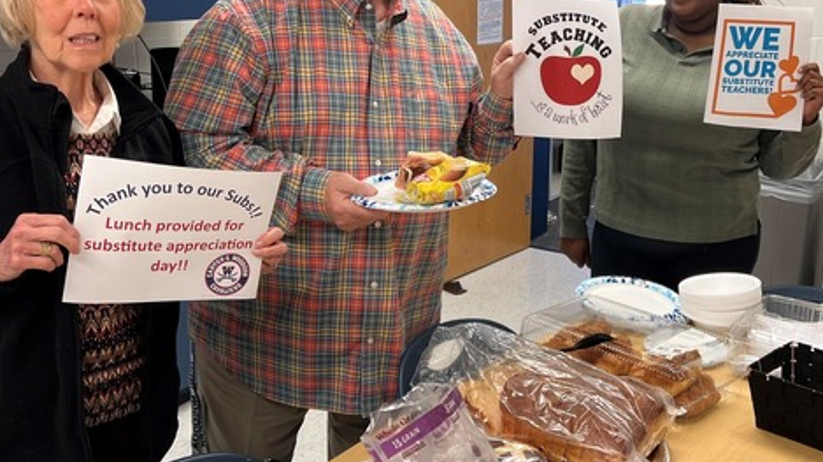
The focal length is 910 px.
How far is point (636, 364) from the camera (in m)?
1.589
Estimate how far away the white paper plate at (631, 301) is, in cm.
189.4
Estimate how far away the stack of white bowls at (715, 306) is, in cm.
181.1
